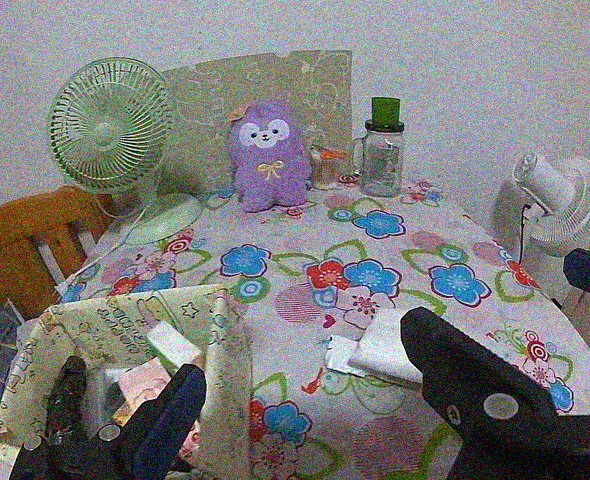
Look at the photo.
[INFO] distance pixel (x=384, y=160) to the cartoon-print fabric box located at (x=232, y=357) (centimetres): 45.2
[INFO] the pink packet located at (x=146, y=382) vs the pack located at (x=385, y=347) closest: pink packet
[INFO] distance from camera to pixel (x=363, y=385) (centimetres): 25.1
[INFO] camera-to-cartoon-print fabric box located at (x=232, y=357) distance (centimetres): 20.7
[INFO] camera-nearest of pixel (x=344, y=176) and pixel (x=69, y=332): pixel (x=69, y=332)
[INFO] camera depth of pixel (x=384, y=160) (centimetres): 54.0
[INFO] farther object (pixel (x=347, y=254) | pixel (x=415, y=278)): pixel (x=347, y=254)
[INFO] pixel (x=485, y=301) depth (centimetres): 31.9
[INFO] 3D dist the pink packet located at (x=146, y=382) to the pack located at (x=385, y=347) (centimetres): 18.8
